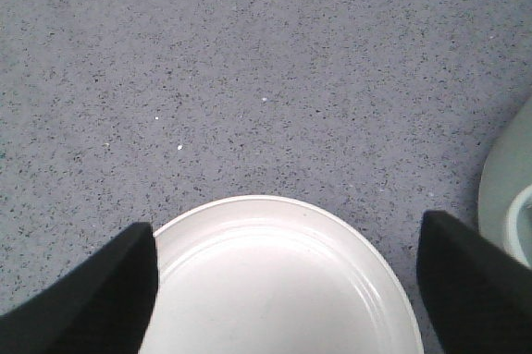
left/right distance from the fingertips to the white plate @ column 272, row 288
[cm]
Best guess: 0.6 centimetres to the left.
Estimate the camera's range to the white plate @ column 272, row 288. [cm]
Roughly 30.6 centimetres.
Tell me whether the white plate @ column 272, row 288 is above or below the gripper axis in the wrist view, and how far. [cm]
13.8 centimetres down in the wrist view.
